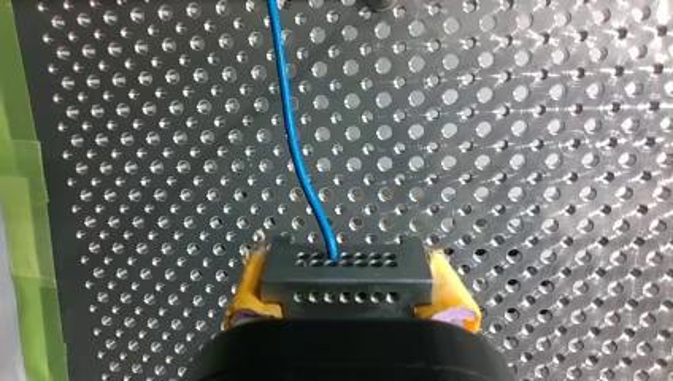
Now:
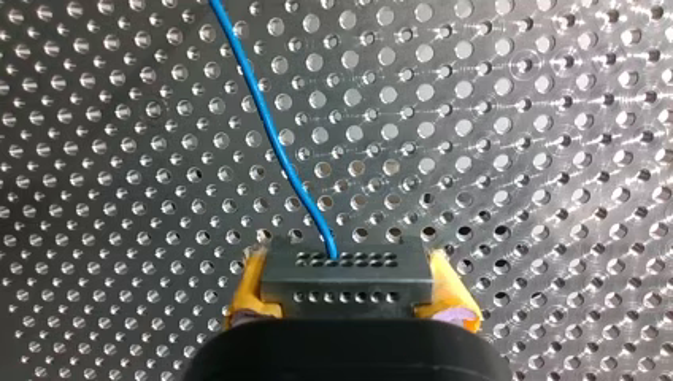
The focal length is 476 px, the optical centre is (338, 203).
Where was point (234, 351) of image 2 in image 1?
on the gripper
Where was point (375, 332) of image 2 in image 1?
on the gripper
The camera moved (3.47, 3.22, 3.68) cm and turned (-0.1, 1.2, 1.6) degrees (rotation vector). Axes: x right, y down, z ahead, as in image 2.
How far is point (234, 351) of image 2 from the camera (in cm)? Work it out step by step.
Match in image 1: it moves with the camera, so can't triangulate
Depth by eye ≈ 8.6 cm
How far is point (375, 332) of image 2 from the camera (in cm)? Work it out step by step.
Match in image 1: it moves with the camera, so can't triangulate
Depth by eye ≈ 8.9 cm
